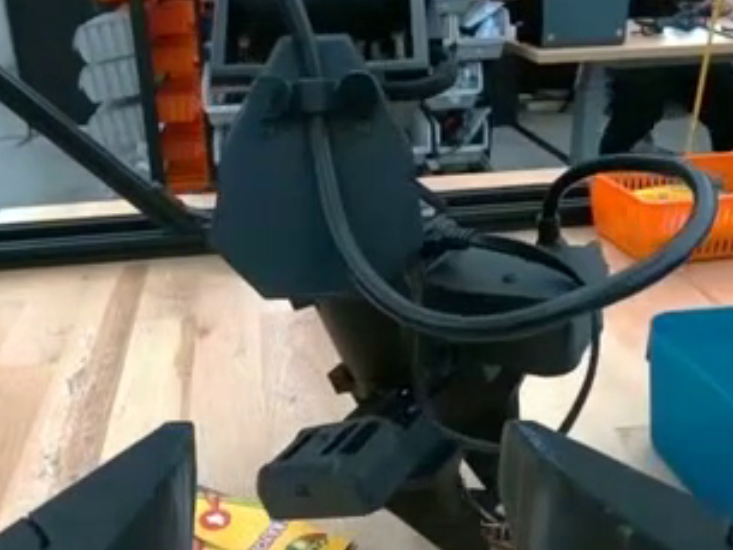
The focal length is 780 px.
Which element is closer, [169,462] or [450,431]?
[169,462]

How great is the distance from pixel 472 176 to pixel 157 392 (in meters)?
0.458

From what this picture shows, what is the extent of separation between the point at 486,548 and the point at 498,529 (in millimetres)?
16

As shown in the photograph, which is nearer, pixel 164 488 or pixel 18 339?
pixel 164 488

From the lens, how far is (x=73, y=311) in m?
0.578

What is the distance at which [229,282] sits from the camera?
621 millimetres

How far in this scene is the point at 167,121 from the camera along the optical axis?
8.502 feet

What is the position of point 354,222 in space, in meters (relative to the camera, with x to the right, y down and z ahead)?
(-0.004, -0.015, 0.230)

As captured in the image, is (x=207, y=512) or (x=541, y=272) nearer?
(x=541, y=272)

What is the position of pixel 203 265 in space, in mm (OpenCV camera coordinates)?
(-140, -8, 653)

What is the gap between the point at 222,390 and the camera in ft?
1.552

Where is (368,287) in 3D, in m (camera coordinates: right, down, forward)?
(0.000, 0.004, 0.222)

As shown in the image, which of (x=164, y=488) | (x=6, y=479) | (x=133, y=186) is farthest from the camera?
(x=133, y=186)

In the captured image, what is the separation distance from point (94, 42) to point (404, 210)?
8.472ft

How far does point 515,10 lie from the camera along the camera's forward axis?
90.56 inches

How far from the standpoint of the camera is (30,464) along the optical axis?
1.314 feet

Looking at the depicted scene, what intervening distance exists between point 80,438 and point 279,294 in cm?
25.4

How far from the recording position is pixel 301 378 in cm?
48.8

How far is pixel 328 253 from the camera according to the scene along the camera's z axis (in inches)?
9.06

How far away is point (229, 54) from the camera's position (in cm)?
27.7

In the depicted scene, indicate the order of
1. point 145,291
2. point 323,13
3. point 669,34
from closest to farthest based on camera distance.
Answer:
1. point 323,13
2. point 145,291
3. point 669,34

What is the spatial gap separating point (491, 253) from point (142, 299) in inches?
14.53

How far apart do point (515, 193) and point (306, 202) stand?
54.8cm
